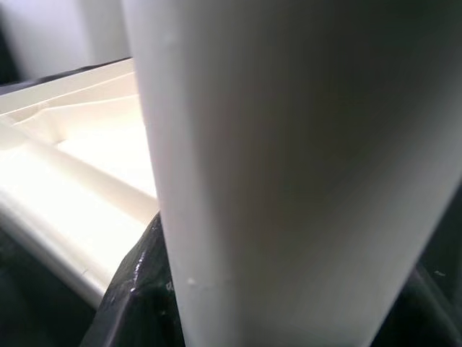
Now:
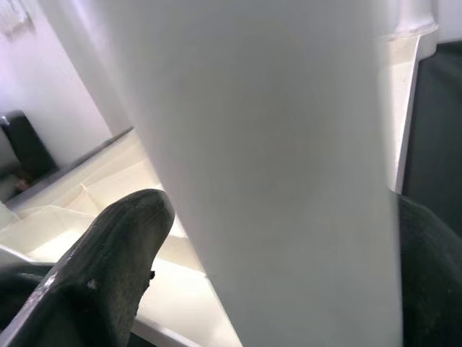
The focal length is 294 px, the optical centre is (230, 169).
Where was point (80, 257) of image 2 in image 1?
on the gripper
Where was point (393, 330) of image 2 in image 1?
out of view
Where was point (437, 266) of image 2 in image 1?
on the gripper
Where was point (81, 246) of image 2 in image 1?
on the gripper
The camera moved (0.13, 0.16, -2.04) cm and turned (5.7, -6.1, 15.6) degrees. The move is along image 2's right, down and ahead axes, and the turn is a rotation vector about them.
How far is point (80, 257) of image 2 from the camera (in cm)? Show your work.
Same point in image 1: it moves with the camera, so can't triangulate
Depth ≈ 6.3 cm
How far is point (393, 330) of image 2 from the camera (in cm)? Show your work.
Same point in image 1: out of view, so can't triangulate
Depth ≈ 6.5 cm
